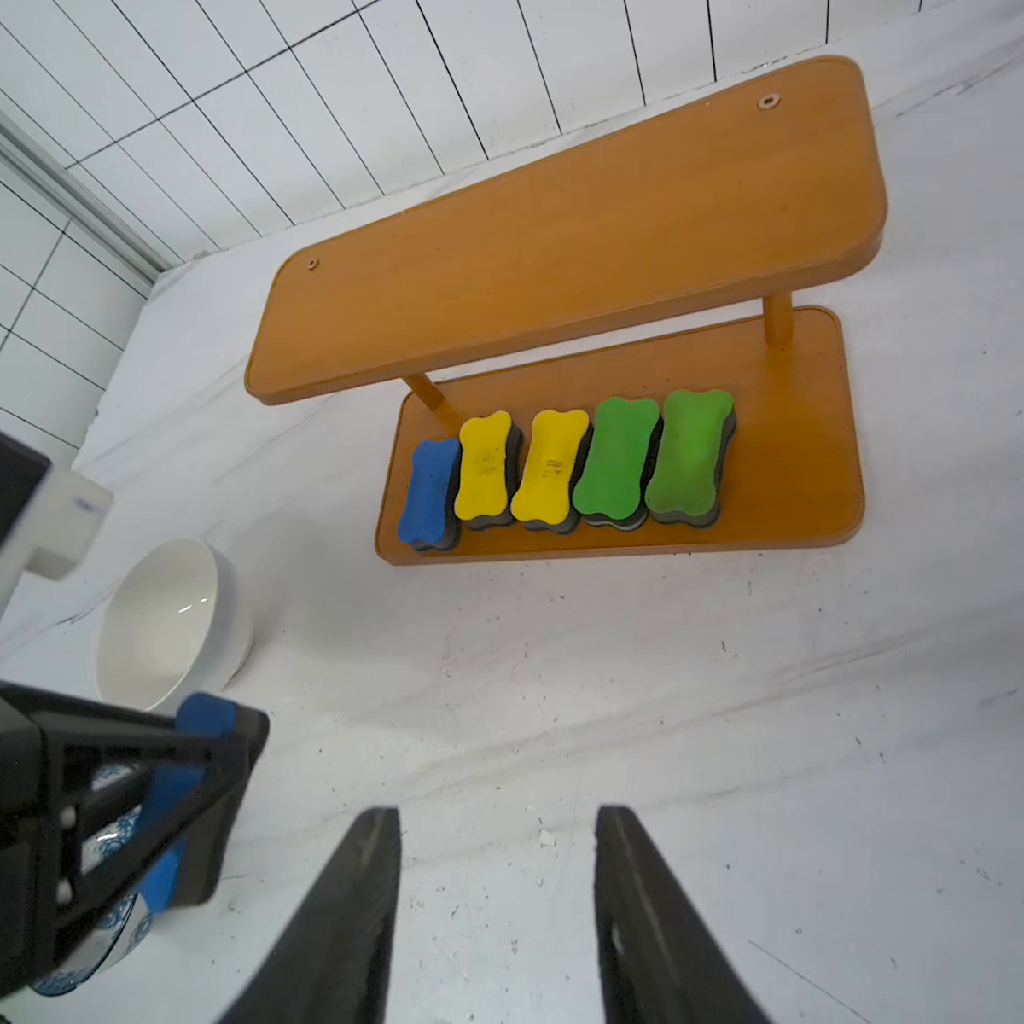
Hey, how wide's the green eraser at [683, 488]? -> 33 mm.
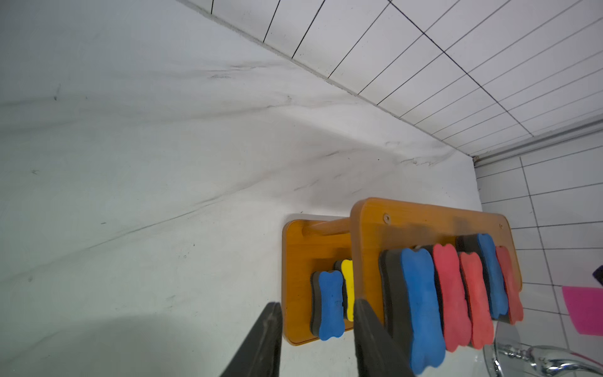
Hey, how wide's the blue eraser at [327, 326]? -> 38 mm.
